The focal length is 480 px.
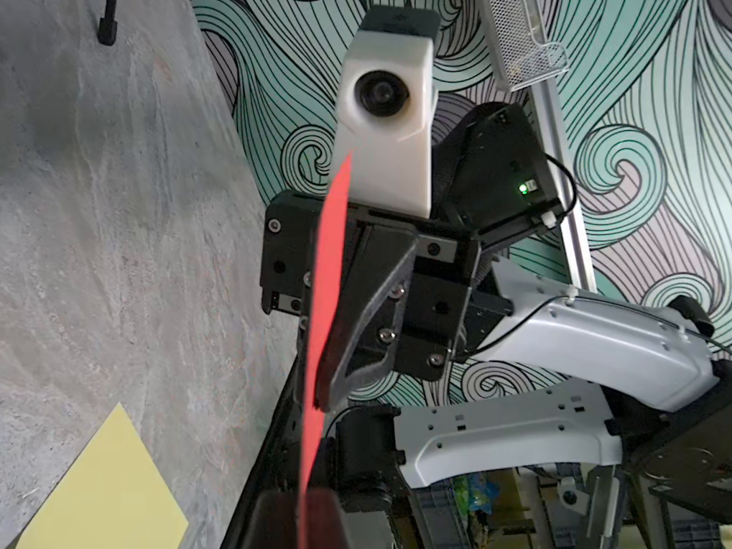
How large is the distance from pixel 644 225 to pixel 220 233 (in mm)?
612

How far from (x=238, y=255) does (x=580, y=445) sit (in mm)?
407

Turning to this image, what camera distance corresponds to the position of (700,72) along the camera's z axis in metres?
0.686

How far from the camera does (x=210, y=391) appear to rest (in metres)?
0.468

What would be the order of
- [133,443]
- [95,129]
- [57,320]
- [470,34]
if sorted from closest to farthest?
[57,320] < [133,443] < [95,129] < [470,34]

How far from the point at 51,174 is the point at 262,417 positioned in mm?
348

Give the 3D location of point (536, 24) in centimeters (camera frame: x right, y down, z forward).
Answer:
(19.9, -28.3, 60.0)

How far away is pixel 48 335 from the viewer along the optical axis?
0.296m

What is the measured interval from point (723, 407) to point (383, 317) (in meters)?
0.334

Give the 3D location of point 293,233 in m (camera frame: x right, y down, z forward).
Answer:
(-0.040, -0.020, 0.251)

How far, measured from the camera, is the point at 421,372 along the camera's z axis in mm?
253

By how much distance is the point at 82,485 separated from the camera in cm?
30.1

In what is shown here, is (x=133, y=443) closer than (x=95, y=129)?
Yes

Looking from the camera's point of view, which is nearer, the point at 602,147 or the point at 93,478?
the point at 93,478

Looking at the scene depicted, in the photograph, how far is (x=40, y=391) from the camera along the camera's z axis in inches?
11.11

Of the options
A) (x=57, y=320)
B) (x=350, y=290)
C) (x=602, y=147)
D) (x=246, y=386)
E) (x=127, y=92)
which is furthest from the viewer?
(x=602, y=147)

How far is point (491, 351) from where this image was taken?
377 mm

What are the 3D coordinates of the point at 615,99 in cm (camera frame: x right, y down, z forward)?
(33.4, -22.6, 70.4)

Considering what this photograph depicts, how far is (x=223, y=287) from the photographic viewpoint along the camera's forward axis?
542 mm

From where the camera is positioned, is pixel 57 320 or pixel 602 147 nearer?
pixel 57 320

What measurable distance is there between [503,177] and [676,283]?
0.631 m

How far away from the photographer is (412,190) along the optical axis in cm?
23.7

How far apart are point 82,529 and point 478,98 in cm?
66.2
